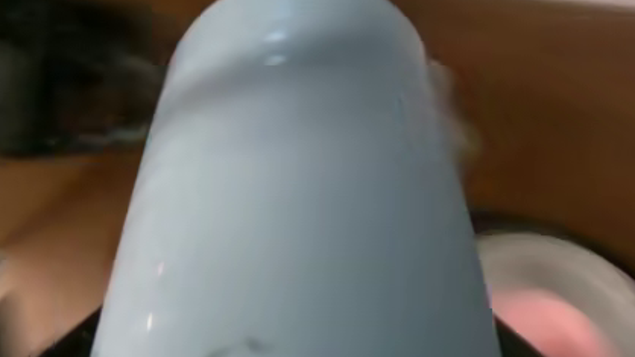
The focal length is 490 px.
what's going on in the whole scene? A pale, shiny, tapered object takes up the middle of the view, very close to the camera. Behind it are blurred brown surfaces, with something dark at the upper left. At the lower right there's a pale round item with something pink in it or in front of it.
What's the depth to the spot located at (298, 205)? The spot located at (298, 205) lies at roughly 2.8 inches from the camera.
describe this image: A close-up of a smooth, glossy pale blue-grey object that tapers to a rounded end, with a blurry brown background behind it.
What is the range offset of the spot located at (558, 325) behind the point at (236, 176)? The front-to-back separation from the point at (236, 176) back to the spot located at (558, 325) is 12.3 inches.
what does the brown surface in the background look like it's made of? It looks like wood, though it's too blurred to be certain.
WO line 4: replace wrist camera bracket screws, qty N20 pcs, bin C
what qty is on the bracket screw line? N20 pcs
